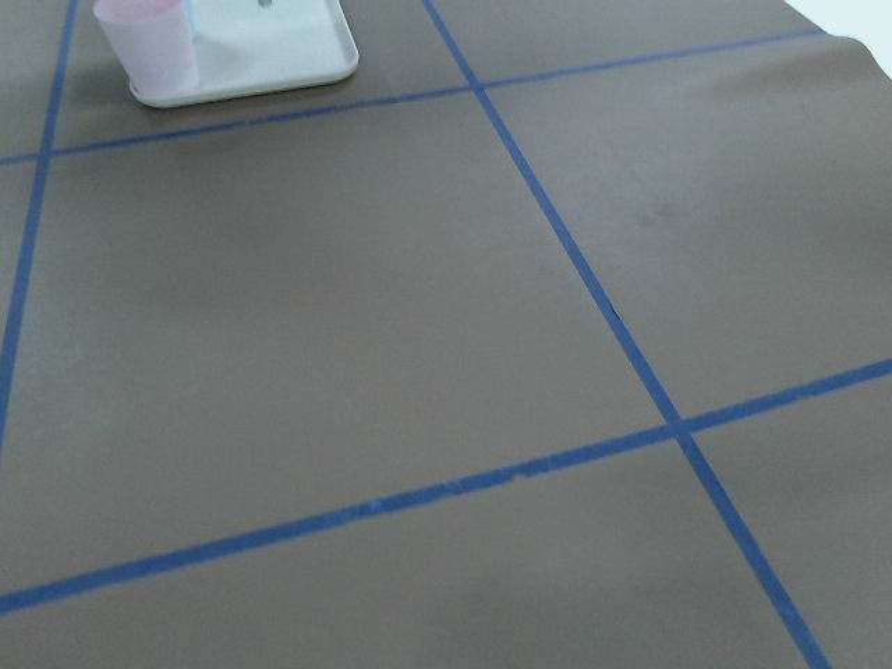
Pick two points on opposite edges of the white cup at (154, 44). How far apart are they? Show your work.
True size ≈ 6.6 cm
Edges: (115, 51), (191, 39)
Apparent size = √((191 - 115)² + (51 - 39)²) = 77 px
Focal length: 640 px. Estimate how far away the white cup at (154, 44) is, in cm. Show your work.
Depth = focal length · true size / apparent size = 640 · 6.6 / 77 = 54.9 cm
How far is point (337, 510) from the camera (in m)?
0.35
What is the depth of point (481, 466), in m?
0.37
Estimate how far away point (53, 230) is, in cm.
50.4
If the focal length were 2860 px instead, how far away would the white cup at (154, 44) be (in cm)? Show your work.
Depth = focal length · true size / apparent size = 2860 · 6.6 / 77 = 245.1 cm
